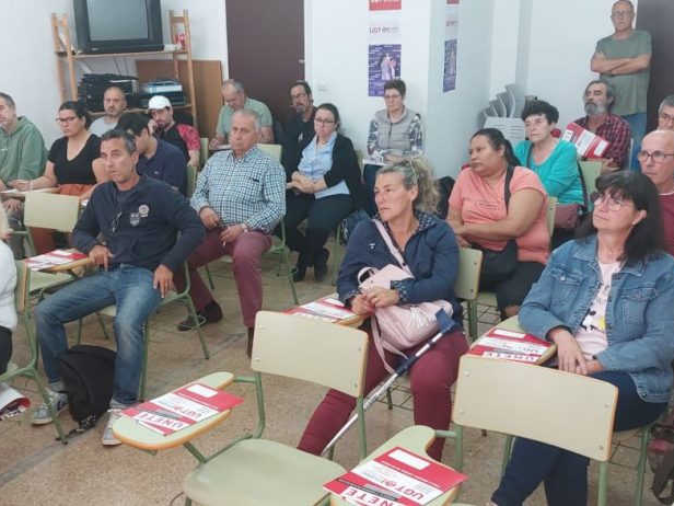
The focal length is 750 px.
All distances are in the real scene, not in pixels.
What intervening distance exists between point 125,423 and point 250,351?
6.36ft

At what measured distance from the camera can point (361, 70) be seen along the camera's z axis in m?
6.09

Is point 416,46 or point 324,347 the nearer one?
point 324,347

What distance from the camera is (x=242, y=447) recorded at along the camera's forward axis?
222cm

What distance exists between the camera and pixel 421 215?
3059 mm

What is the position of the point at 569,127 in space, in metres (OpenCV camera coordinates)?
(1.53, -0.83, 5.17)

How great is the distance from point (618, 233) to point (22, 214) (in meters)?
3.75

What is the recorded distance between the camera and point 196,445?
3063 mm

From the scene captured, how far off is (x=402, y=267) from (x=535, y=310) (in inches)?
20.7

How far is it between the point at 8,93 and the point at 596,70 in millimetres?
5098

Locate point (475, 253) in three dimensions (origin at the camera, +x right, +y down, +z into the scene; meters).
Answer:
(0.56, 0.00, 3.14)

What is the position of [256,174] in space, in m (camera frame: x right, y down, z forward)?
(-0.47, -0.45, 4.31)

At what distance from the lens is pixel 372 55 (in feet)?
19.7

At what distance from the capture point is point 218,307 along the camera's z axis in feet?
14.5

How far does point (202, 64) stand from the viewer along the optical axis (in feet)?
24.1

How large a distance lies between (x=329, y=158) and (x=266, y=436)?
109 inches

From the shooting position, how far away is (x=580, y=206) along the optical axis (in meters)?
4.22

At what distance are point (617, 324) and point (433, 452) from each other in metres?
0.75

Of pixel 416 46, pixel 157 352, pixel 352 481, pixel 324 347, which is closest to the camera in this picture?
pixel 352 481

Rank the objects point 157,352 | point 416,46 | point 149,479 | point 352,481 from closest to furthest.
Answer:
1. point 352,481
2. point 149,479
3. point 157,352
4. point 416,46

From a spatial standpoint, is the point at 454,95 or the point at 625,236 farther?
the point at 454,95

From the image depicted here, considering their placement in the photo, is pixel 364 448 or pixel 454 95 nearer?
pixel 364 448

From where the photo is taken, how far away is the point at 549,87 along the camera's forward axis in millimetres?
7187
